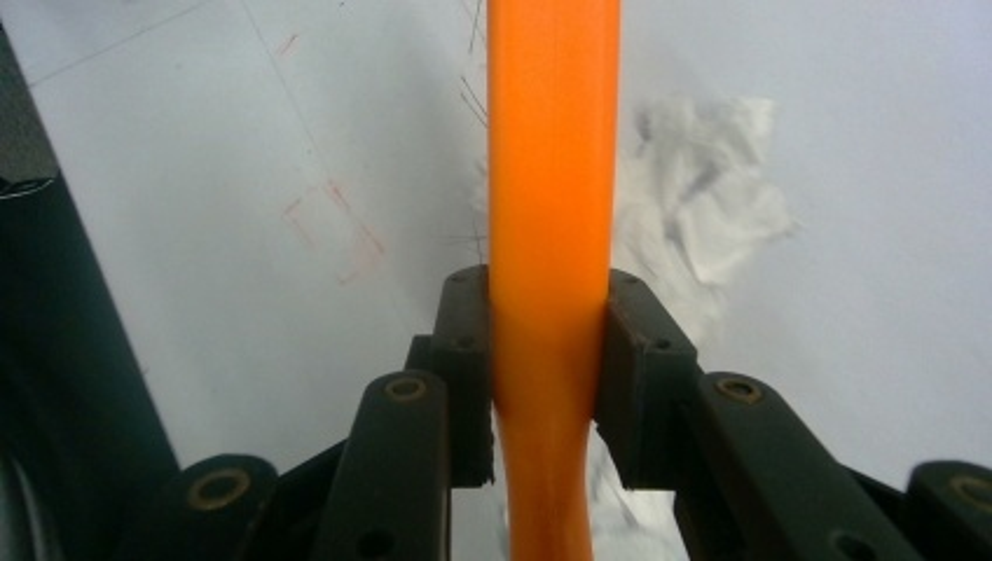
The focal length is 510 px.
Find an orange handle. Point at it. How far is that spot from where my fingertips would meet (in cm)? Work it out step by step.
Where the fingertips would meet: pixel (535, 309), depth ≈ 11.2 cm
Orange handle: pixel (553, 36), depth ≈ 7.7 cm
Ahead = object depth - fingertip depth = 7.7 - 11.2 = -3.5 cm
Right of the fingertips ≈ 0.0 cm
Down from the fingertips ≈ -4.4 cm
Distance = √(ahead² + right² + down²) = √((-3.5)² + 0.0² + (-4.4)²) = 5.6 cm
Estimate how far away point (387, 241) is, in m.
0.222
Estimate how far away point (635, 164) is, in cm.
22.6
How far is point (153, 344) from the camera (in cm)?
21.7
